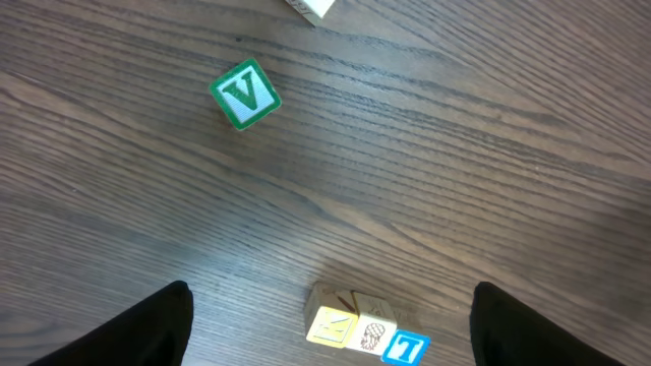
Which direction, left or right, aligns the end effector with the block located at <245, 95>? left
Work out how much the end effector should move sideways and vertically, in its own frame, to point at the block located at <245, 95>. 4.4 centimetres left, 3.6 centimetres up
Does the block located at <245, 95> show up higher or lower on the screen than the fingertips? higher
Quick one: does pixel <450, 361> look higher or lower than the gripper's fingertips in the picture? lower
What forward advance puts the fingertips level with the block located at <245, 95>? approximately 11.2 centimetres
